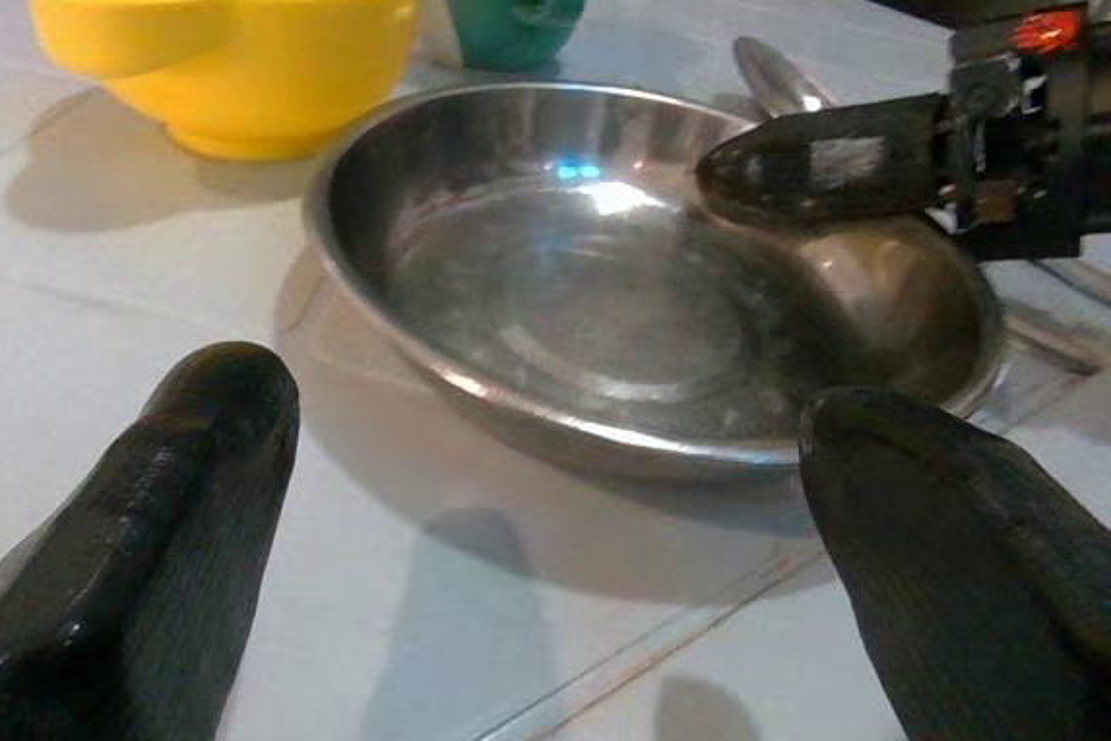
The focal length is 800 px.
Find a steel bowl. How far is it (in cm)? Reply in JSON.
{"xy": [522, 231], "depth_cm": 22.9}
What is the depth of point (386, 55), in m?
0.230
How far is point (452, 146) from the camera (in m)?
0.236
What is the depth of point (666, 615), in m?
0.136
